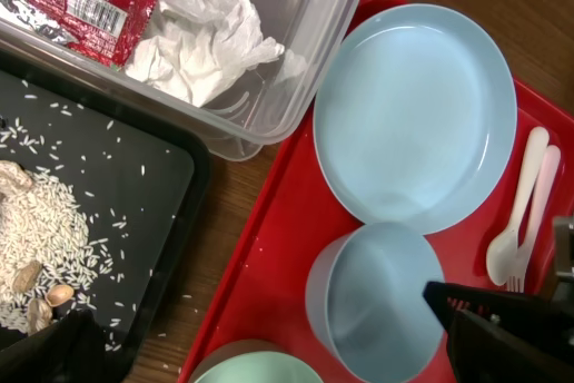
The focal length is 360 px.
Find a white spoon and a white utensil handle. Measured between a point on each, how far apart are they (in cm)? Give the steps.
White spoon: pixel (504, 244), depth ≈ 34.4 cm
White utensil handle: pixel (538, 137), depth ≈ 34.5 cm
Difference in the image plane ≈ 10.9 cm
Depth difference = 34.5 - 34.4 = 0.1 cm
Distance = √(difference in the image plane² + depth difference²) = √(10.9² + 0.1²) = 10.9 cm
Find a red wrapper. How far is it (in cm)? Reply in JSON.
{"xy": [106, 22], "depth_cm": 22.3}
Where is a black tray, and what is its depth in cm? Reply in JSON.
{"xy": [158, 198], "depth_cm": 27.2}
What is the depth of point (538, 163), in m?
0.35
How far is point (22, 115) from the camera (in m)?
0.24
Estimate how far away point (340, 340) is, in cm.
29.5
